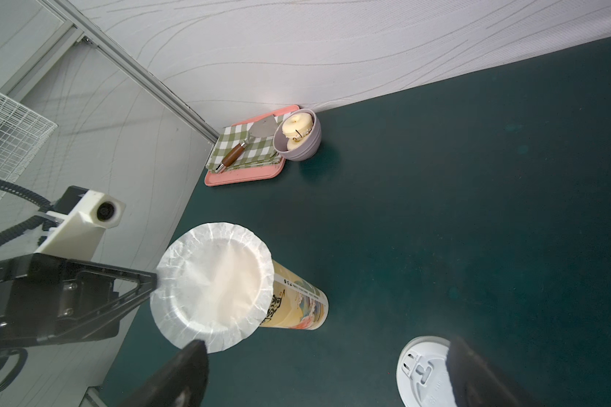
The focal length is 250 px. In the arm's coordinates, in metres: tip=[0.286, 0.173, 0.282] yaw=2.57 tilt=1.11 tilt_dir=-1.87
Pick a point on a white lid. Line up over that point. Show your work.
White lid: pixel (424, 384)
Where the gripper would land: (425, 380)
Gap right in the picture ≈ -0.002 m
Gap up in the picture ≈ -0.004 m
Picture right, in the arm's axes = (cos(yaw), sin(yaw)) = (cos(2.57), sin(2.57)) = (-0.841, 0.541)
Picture up, in the arm's axes = (-sin(yaw), cos(yaw)) = (-0.541, -0.841)
Move = gap right * picture right + gap up * picture up = -0.002 * (-0.841, 0.541) + (-0.004) * (-0.541, -0.841) = (0.004, 0.002) m
New position = tip + move = (0.286, 0.173) + (0.004, 0.002) = (0.290, 0.175) m
Length of the move = sqrt(0.004^2 + 0.002^2) = 0.004 m
Lined up to begin with (within 0.02 m)? 0.004 < 0.02, so yes
